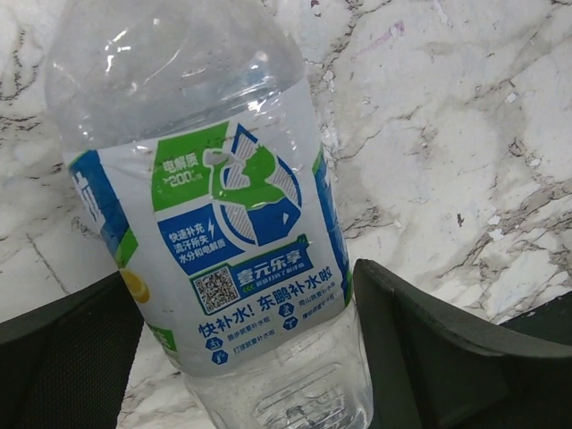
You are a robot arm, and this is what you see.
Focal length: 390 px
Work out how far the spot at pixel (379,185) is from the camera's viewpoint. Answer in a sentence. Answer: That's 0.185 metres.
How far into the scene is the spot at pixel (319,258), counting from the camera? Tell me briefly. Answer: Roughly 0.108 metres from the viewpoint.
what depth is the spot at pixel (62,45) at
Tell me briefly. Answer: Approximately 0.119 metres.
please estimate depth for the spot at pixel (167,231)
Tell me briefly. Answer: Depth: 0.092 metres.
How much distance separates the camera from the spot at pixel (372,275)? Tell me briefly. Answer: Roughly 0.128 metres.
